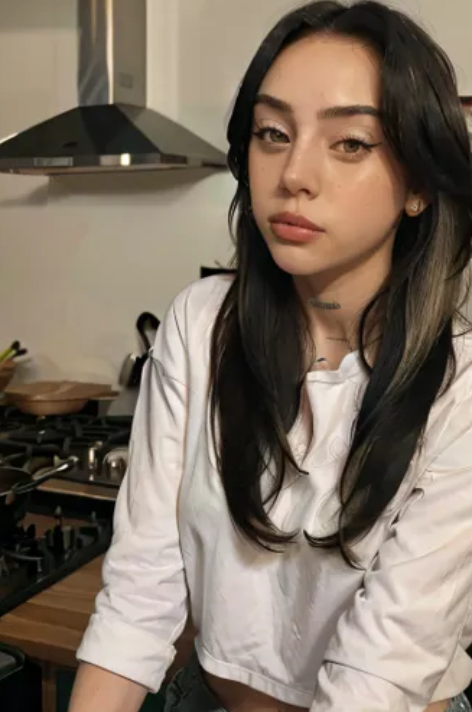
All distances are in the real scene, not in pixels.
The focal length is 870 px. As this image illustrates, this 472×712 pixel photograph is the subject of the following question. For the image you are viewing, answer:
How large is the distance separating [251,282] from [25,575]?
725 mm

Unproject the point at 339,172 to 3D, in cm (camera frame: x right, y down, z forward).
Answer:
(9, -17, 78)

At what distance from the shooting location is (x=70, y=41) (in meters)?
2.51

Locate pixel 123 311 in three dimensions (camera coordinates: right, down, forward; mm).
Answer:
(-327, -130, 2520)

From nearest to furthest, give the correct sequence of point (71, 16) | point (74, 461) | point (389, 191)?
point (389, 191) < point (74, 461) < point (71, 16)

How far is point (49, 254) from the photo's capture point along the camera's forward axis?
2.62 metres

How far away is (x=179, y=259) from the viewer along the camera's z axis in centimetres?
243

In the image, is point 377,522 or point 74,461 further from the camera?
point 74,461

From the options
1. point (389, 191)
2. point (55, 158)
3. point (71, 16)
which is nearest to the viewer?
point (389, 191)

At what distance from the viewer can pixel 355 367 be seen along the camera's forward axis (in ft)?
2.81

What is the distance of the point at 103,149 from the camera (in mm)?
2052

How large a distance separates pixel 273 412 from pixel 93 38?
1691 millimetres

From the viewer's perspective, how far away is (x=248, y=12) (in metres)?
2.28

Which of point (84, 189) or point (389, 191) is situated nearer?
point (389, 191)

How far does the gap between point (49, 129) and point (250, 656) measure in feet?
5.48

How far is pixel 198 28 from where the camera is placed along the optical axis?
234 cm

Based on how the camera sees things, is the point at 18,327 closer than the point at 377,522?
No

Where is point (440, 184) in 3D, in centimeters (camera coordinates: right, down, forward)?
(19, -16, 80)

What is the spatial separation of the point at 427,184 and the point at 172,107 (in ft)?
5.64

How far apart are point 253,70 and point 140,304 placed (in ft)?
5.55

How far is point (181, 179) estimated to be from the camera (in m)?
2.41

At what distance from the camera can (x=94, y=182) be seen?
253 centimetres

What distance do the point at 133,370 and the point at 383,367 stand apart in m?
1.64
